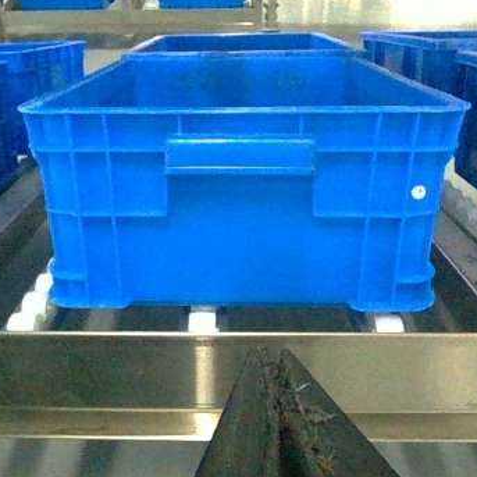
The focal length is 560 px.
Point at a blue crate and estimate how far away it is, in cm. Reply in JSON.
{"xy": [273, 178], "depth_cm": 40.1}
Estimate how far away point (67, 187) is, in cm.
41.5
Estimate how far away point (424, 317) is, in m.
0.47
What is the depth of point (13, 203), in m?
0.65
